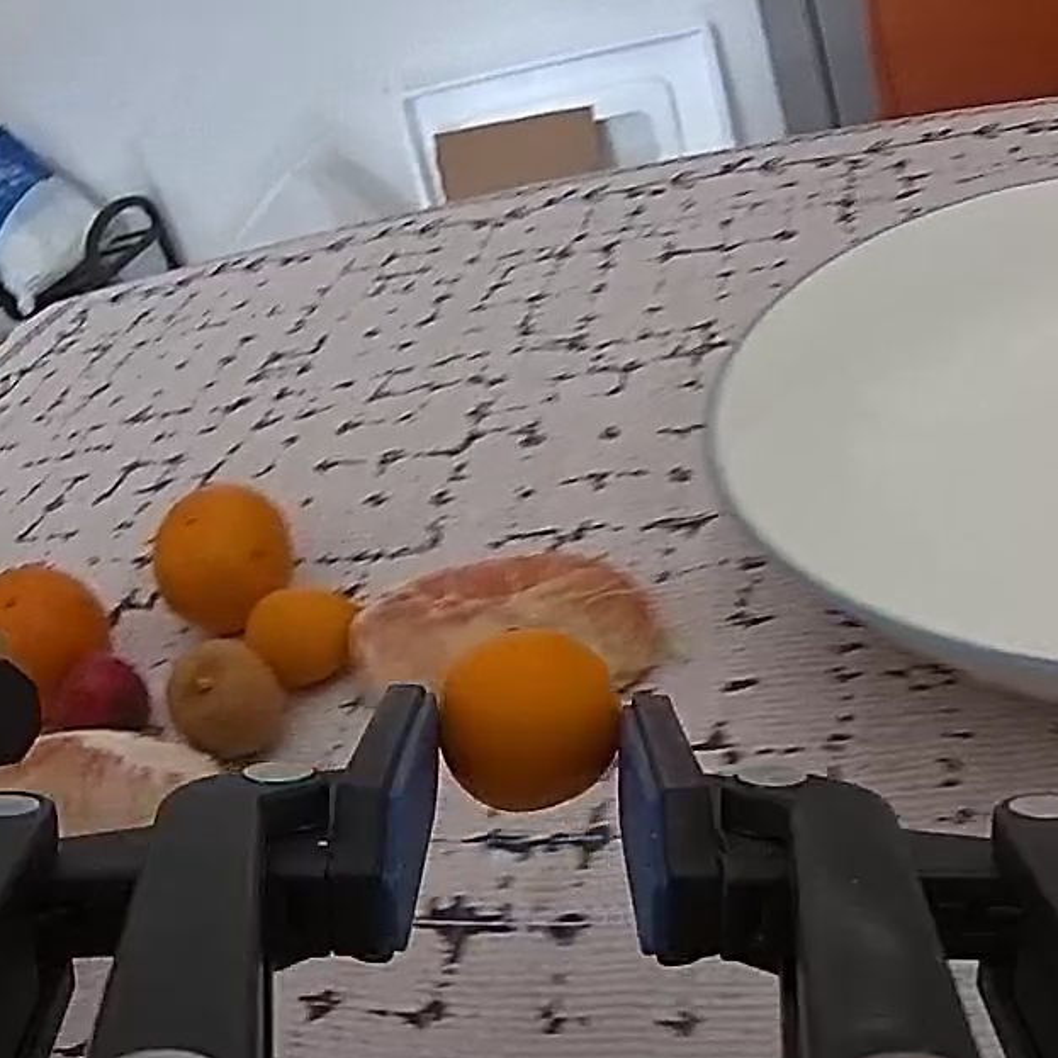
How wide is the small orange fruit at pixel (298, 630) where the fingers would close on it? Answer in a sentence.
A grasp on the small orange fruit at pixel (298, 630) requires a jaw opening of about 25 millimetres.

